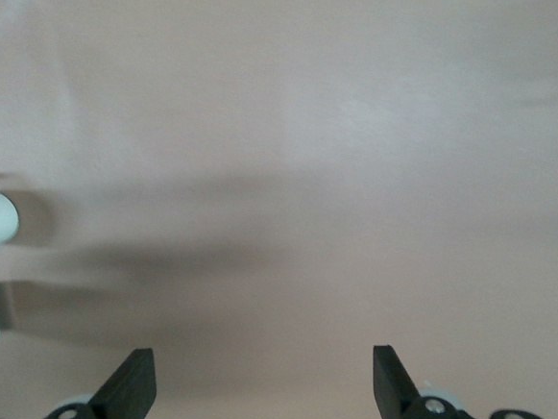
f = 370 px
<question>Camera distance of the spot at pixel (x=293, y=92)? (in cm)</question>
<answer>47.8cm.</answer>
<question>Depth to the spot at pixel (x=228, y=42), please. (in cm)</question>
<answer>47.3cm.</answer>
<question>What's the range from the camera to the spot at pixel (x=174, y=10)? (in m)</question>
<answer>0.471m.</answer>
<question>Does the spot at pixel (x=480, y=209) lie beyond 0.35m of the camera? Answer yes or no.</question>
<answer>Yes.</answer>
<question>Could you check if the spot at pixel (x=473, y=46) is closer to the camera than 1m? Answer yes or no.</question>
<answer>Yes.</answer>
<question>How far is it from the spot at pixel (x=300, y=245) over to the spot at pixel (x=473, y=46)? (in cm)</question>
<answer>33.5cm.</answer>
